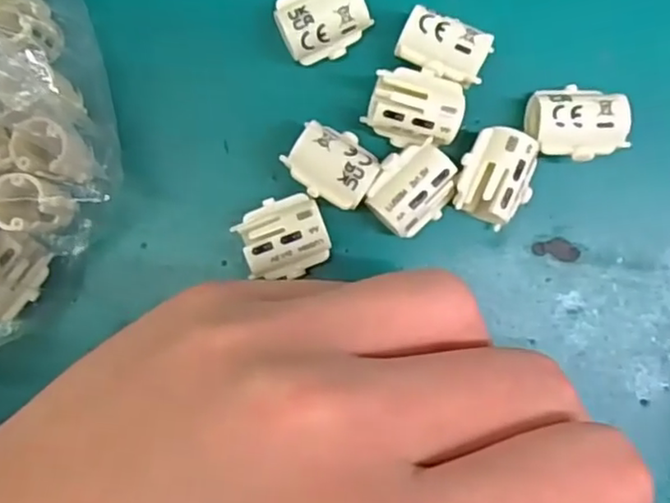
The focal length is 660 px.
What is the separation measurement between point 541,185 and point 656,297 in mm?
42

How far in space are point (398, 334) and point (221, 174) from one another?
0.243ft

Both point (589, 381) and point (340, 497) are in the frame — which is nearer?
point (340, 497)

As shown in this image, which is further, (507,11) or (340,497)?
(507,11)

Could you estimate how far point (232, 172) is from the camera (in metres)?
0.177

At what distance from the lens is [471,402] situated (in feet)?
0.389

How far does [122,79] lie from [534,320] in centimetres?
12.8

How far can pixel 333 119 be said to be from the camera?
0.177m

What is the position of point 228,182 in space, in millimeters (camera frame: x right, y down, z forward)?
(-29, -19, 177)

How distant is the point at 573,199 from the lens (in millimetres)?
180

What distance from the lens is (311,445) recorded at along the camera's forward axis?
0.328ft

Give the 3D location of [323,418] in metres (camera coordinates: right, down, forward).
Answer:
(-0.002, 0.026, 0.102)

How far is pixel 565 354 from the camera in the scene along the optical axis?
179 mm

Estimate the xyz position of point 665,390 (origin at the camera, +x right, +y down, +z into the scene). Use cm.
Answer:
(8.6, 3.6, 18.0)

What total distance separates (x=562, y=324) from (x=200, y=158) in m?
0.106

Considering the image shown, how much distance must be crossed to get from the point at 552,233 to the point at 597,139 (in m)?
0.027

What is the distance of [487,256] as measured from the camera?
17.8 centimetres

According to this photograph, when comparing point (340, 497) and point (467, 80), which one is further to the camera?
point (467, 80)

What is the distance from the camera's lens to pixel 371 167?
16.5 centimetres

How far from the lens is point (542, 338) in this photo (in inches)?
7.06

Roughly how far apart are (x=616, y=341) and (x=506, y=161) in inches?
2.27
